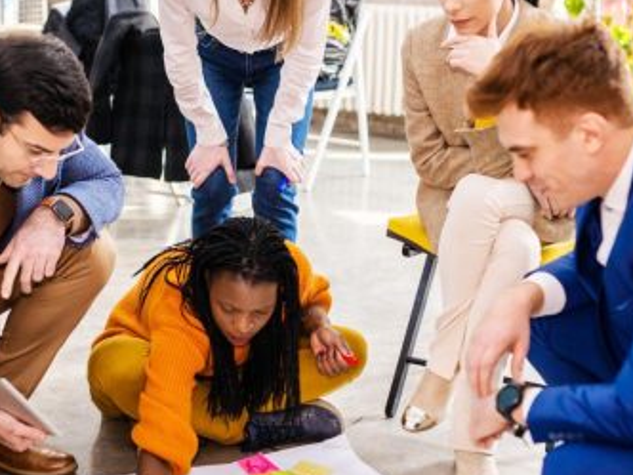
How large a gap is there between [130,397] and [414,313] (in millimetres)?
691

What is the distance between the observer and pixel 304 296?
8.34ft

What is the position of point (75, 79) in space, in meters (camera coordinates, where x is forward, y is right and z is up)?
(2.11, -0.42, 0.27)

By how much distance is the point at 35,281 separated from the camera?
251 centimetres

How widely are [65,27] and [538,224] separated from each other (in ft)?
9.87

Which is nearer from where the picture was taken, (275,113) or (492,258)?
(492,258)

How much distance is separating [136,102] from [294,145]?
1297mm

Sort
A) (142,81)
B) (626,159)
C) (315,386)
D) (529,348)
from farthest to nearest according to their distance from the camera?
(142,81) → (315,386) → (529,348) → (626,159)

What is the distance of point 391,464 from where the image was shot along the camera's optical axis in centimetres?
258

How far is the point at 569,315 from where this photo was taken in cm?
213

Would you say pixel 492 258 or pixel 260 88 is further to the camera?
pixel 260 88

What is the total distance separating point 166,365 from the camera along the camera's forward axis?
2266mm

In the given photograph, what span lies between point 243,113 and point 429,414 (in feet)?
5.25

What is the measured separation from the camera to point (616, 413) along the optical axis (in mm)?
1753

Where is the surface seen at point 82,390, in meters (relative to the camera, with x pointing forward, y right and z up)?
(2.95, -0.57, -0.37)

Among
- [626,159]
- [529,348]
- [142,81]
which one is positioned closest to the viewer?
[626,159]

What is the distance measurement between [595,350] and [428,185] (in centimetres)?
72

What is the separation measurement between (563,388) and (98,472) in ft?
3.52

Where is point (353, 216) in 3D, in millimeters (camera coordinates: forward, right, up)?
(4757, 145, 81)

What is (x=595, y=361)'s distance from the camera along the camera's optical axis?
2.10 meters

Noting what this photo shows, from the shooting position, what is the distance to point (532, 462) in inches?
103

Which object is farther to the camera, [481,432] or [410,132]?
[410,132]

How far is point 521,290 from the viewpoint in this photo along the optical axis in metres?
2.07
